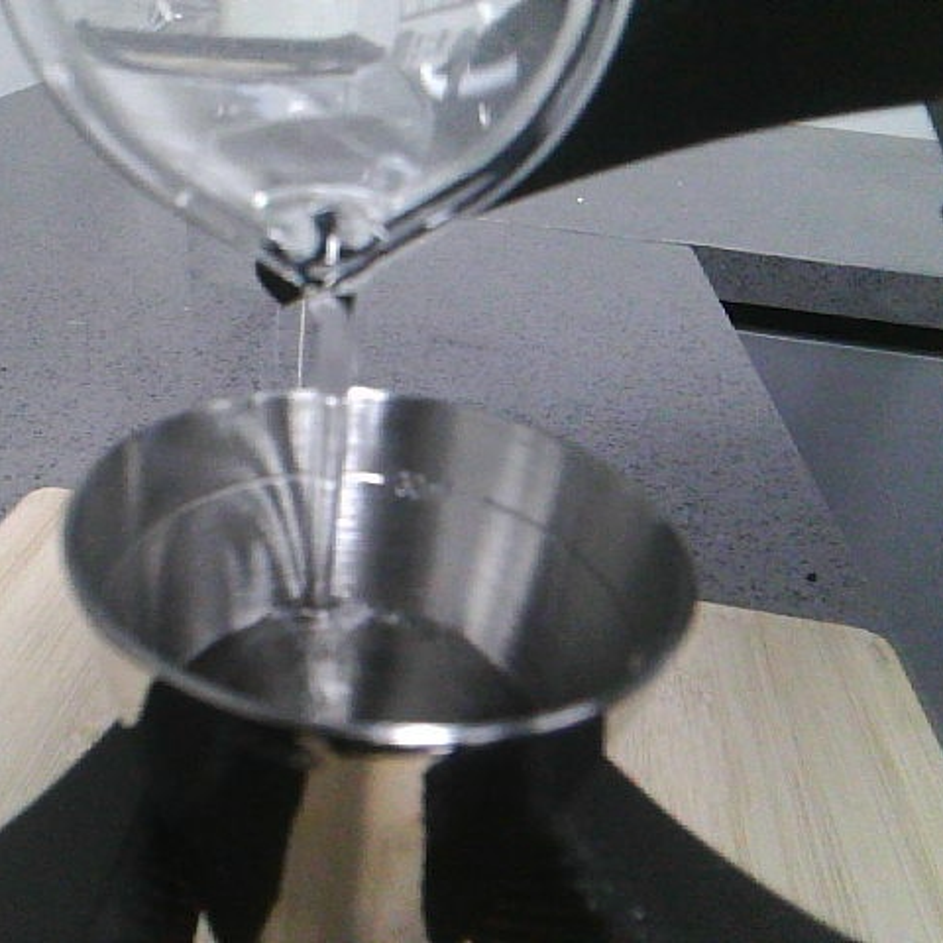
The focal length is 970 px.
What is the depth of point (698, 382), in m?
0.498
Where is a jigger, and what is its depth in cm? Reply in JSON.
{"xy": [334, 741], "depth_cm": 5.4}
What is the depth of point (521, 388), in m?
0.474
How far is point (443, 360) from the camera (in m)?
0.495
